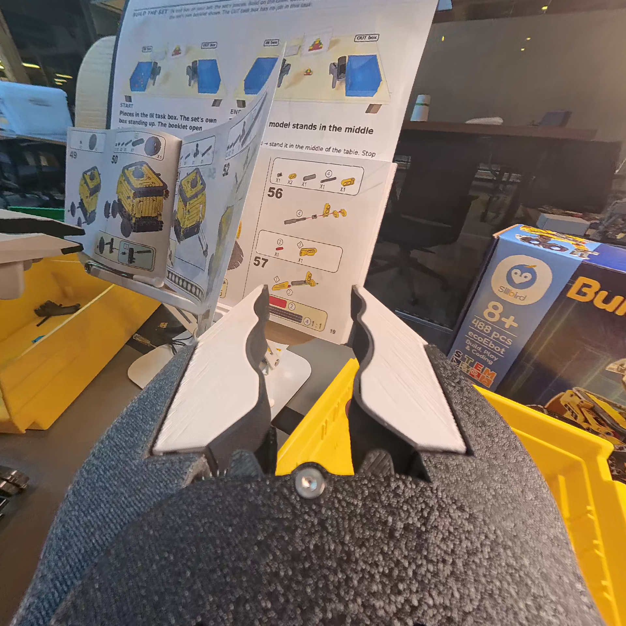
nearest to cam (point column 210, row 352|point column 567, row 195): point column 210, row 352
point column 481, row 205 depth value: 2.007 m
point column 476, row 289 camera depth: 0.270 m
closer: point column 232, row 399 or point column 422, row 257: point column 232, row 399
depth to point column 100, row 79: 0.265 m
